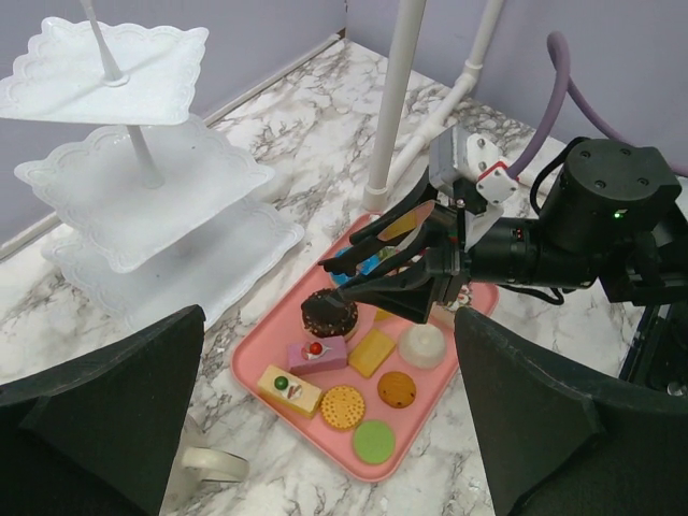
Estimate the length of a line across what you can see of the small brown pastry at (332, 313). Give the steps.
Real span ≈ 6.6 cm
Edges: (302, 312), (357, 314)
Apparent span = √((357 − 302)² + (314 − 312)²) = 55 px
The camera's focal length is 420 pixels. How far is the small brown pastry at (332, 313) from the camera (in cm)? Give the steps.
Distance = focal length × real span / apparent span = 420 × 6.6 / 55 = 50.4 cm
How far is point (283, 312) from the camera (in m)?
0.526
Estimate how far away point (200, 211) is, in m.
0.438
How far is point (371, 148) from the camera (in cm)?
70.4
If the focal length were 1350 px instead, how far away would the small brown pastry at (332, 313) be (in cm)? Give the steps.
Distance = focal length × real span / apparent span = 1350 × 6.6 / 55 = 162.0 cm
